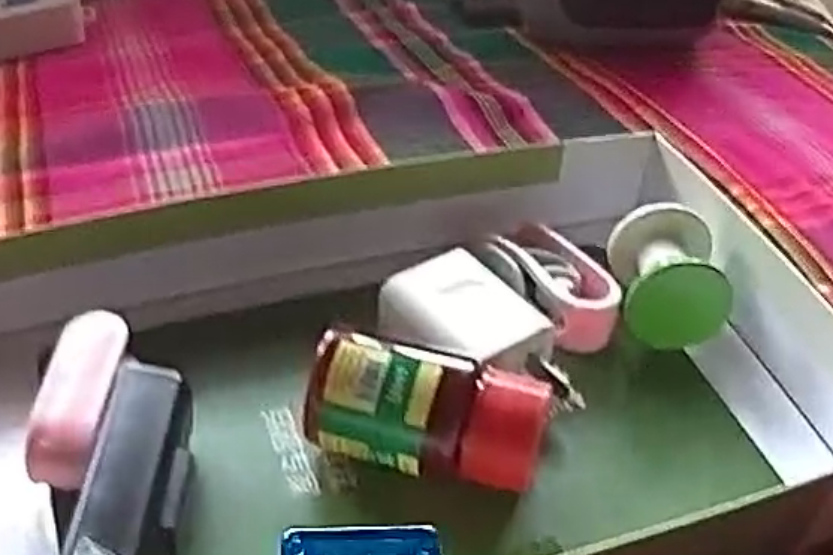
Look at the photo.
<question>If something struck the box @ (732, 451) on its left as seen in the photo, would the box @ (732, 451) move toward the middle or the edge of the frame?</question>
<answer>The edge</answer>
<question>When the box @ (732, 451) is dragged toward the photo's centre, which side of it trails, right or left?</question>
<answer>Right</answer>
